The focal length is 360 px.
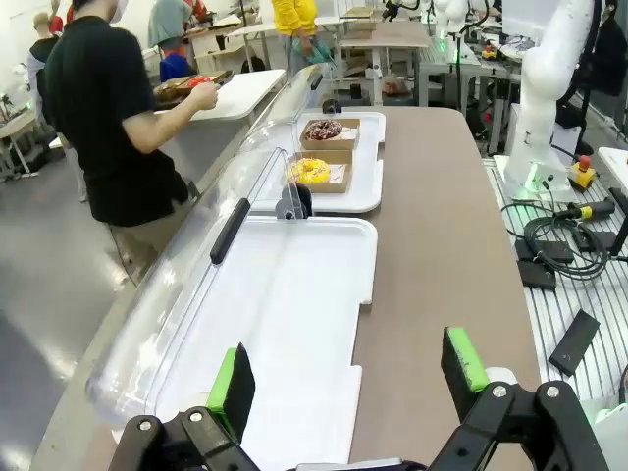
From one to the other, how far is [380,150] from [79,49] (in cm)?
75.2

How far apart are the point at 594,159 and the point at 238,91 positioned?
282.8 cm

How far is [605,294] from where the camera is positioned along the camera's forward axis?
59.8 cm

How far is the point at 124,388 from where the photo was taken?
0.849 ft

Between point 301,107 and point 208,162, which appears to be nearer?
point 301,107

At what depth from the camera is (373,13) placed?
9.310 feet

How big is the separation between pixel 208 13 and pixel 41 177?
2.88m

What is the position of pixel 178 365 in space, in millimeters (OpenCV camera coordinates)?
(-190, 176, 457)

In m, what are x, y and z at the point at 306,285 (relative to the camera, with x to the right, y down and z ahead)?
(-0.010, 0.069, 0.545)

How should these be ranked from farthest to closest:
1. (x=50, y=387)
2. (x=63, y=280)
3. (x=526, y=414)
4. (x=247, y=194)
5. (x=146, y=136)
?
(x=63, y=280), (x=50, y=387), (x=146, y=136), (x=247, y=194), (x=526, y=414)

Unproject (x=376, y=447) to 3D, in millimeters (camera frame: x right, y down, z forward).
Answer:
(73, 239, 358)

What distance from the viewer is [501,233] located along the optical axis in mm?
585

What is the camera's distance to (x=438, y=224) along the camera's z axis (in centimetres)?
62.3

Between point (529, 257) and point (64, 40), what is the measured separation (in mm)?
1188

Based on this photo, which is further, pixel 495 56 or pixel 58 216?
pixel 58 216

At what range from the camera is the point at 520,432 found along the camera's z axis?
0.08 meters

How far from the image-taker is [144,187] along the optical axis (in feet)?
2.87

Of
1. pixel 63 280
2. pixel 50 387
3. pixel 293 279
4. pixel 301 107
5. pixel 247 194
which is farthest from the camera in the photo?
pixel 63 280

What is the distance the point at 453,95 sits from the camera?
286.3 centimetres

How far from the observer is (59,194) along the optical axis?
9.420 feet

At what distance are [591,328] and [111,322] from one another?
2.03 m

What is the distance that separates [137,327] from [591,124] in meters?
4.17

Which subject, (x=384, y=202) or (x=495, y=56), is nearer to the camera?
(x=384, y=202)
